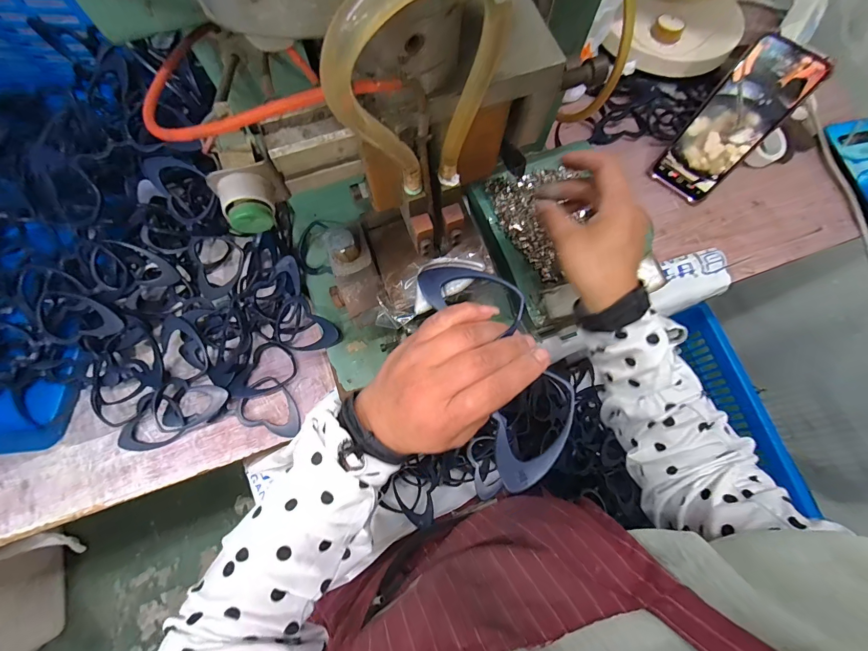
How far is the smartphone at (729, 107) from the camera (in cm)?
43.6
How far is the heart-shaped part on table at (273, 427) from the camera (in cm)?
42.0
